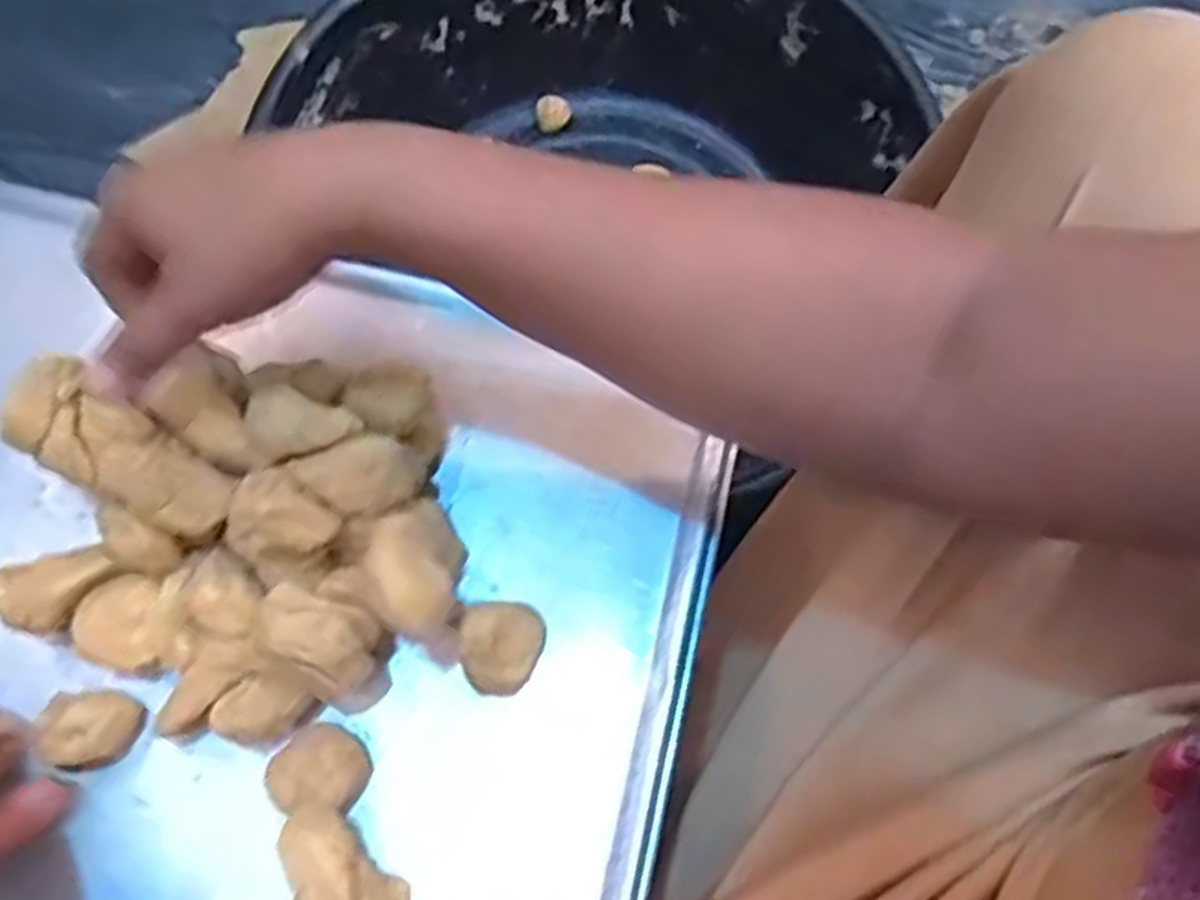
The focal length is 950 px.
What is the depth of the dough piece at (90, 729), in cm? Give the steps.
Edges: (33, 725), (144, 725)
Real size ~ 4.5 cm
Size in pixels = 144 - 33 = 111 px
Depth = focal length * real size / size in pixels = 950 * 4.5 / 111 = 38.5 cm
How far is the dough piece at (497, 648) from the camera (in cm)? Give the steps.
Edges: (501, 601), (501, 696)
Real size ~ 4.1 cm
Size in pixels = 696 - 601 = 95 px
Depth = focal length * real size / size in pixels = 950 * 4.1 / 95 = 41.0 cm
